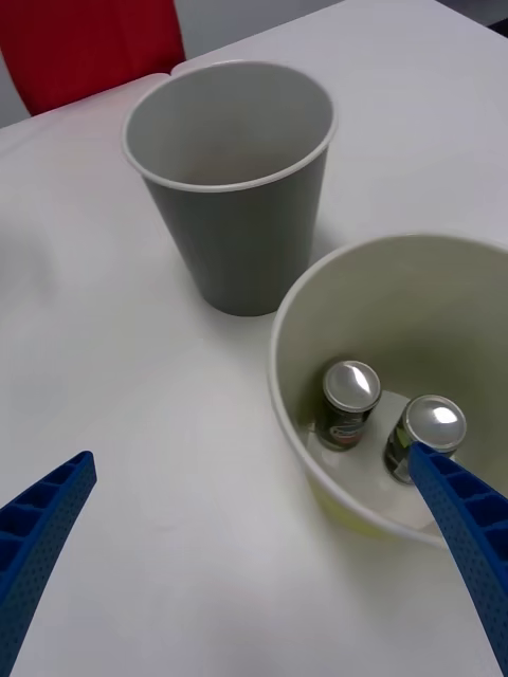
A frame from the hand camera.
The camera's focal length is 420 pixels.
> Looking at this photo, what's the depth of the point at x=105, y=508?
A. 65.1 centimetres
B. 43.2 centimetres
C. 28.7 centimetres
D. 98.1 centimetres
B
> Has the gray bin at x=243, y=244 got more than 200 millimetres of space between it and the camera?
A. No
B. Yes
B
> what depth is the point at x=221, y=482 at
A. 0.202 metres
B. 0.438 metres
B
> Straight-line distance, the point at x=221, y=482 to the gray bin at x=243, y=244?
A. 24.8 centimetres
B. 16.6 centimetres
A
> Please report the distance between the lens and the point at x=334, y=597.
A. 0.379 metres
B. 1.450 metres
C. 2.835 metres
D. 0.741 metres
A
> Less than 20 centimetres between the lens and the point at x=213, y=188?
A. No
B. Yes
A
